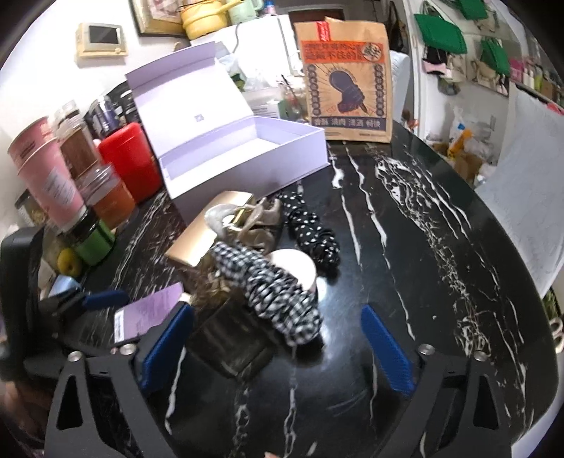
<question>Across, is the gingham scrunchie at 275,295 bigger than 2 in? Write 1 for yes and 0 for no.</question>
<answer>0</answer>
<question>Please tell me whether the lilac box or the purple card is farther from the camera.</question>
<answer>The lilac box</answer>
